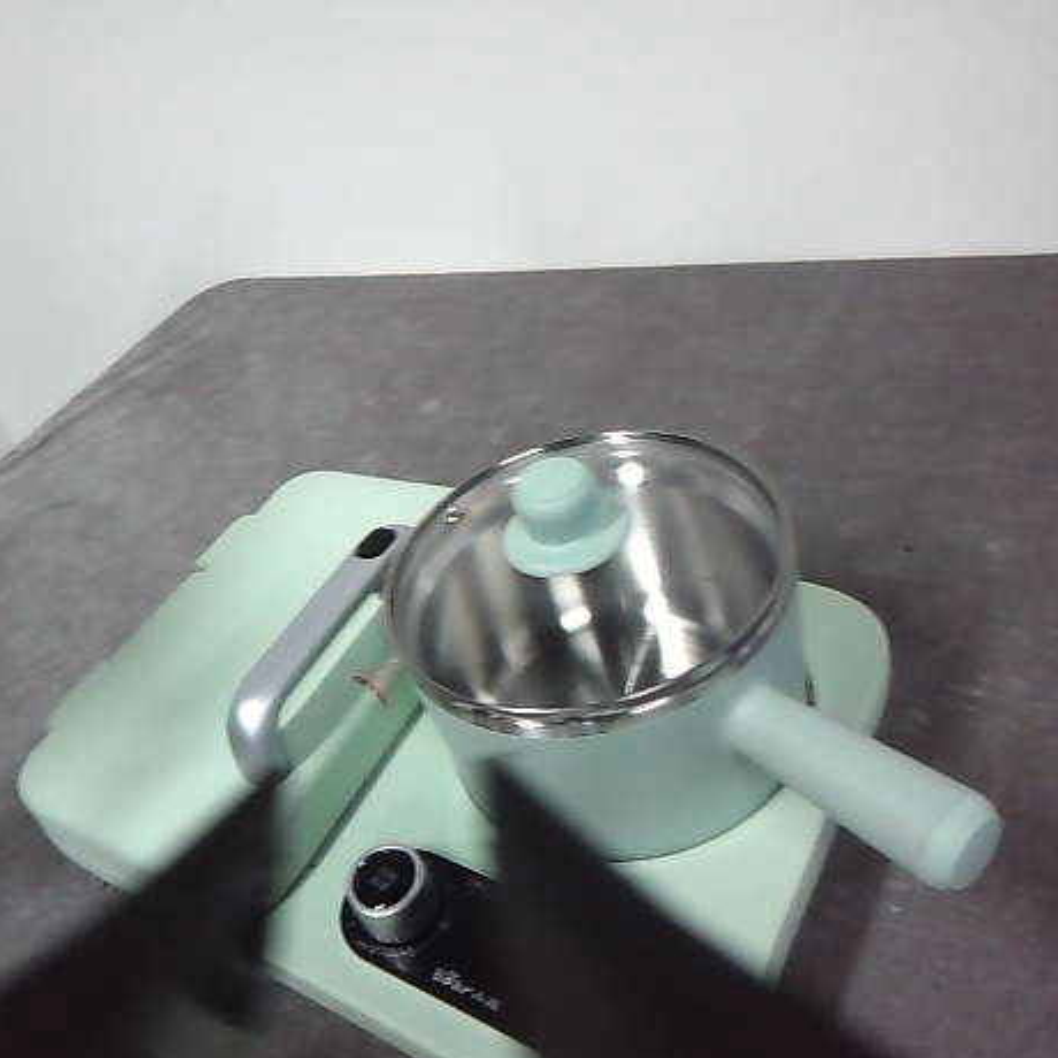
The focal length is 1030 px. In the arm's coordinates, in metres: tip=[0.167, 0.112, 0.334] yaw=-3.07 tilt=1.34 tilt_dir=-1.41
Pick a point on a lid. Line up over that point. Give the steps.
Lid: at (615, 599)
Where the gripper would land: below the picture
Gap right in the picture ~ 0.031 m
Gap up in the picture ~ 0.214 m
Picture right, in the arm's axes = (cos(yaw), sin(yaw)) = (cos(-3.07), sin(-3.07)) = (-0.997, -0.072)
Picture up, in the arm's axes = (-sin(yaw), cos(yaw)) = (0.072, -0.997)
Move = gap right * picture right + gap up * picture up = 0.031 * (-0.997, -0.072) + 0.214 * (0.072, -0.997) = (-0.015, -0.216) m
Goal = tip + move = (0.167, 0.112) + (-0.015, -0.216) = (0.152, -0.104) m
Length of the move = sqrt((-0.015)**2 + (-0.216)**2) = 0.217 m
Lined up before the move (within 0.02 m)? 0.217 >= 0.02, so no
